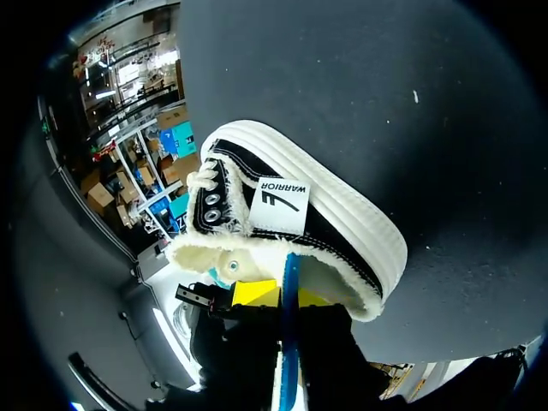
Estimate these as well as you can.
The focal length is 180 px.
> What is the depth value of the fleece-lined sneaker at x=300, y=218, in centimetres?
10.8
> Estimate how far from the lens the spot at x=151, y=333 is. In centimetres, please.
212.6
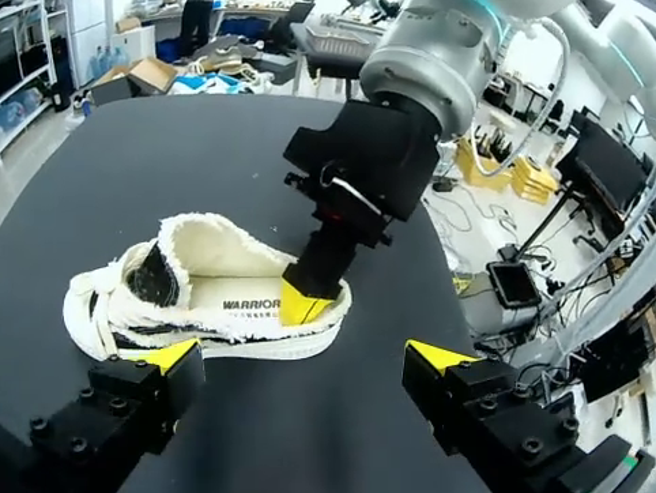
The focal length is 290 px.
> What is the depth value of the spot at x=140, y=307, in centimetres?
15.3
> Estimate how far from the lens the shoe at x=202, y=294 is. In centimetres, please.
25.1
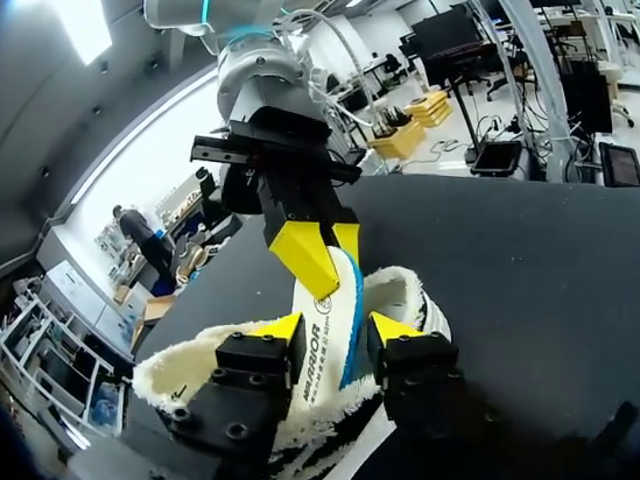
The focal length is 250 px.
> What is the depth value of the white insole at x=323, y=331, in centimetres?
12.3
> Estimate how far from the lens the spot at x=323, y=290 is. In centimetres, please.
12.4
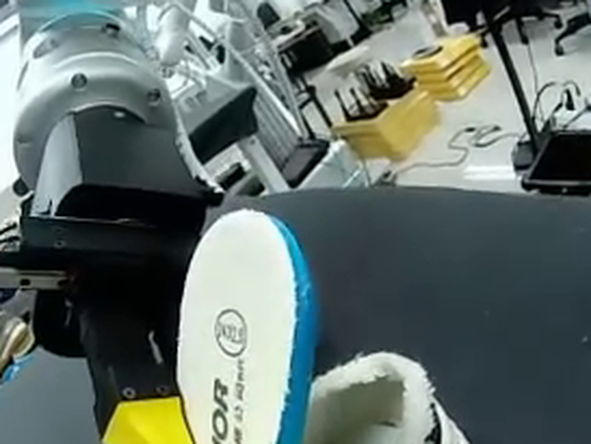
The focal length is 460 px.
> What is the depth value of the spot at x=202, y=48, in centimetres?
189.6
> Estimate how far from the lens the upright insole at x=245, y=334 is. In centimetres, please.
10.6
